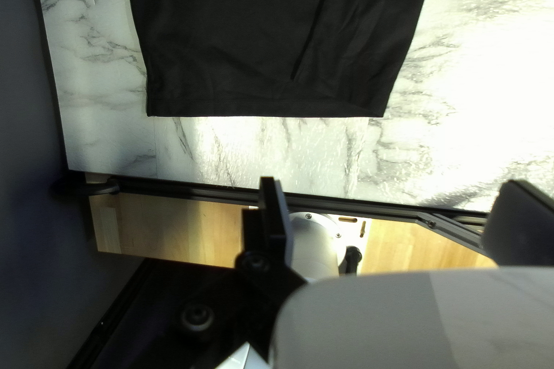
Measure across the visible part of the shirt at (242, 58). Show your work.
Physical span ≈ 34.2 cm
Edge pixels: (143, 58), (404, 58)
Span in pixels = 404 - 143 = 261 px
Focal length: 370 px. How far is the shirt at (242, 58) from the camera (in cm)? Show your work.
Depth = focal length · physical span / span in pixels = 370 · 34.2 / 261 = 48.5 cm
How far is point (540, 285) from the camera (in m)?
0.074
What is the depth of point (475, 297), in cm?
7.1
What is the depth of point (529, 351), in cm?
6.1
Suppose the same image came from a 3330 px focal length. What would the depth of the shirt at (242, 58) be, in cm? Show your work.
Depth = focal length · physical span / span in pixels = 3330 · 34.2 / 261 = 436.3 cm
